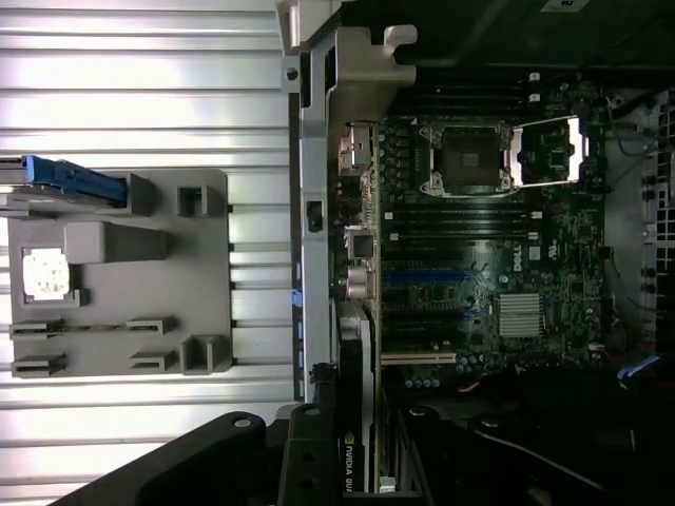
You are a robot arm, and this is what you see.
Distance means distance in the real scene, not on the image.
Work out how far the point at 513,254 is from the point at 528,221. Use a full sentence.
From the point at 513,254 to the point at 528,221 it is 3.7 cm.

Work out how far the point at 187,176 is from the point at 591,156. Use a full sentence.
From the point at 187,176 to the point at 591,156 it is 41.6 cm.

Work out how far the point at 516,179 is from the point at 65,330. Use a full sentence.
From the point at 516,179 to the point at 65,330 it is 46.9 cm.

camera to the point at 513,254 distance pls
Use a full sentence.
The point at 513,254 sits 42.3 cm from the camera.

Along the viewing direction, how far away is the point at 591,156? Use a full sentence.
The estimated depth of the point at 591,156 from the camera is 42.6 cm.

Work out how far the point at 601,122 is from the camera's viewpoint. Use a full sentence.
Measured from the camera, the point at 601,122 is 42.5 cm away.

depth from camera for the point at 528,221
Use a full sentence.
The distance from the camera to the point at 528,221 is 42.0 cm.

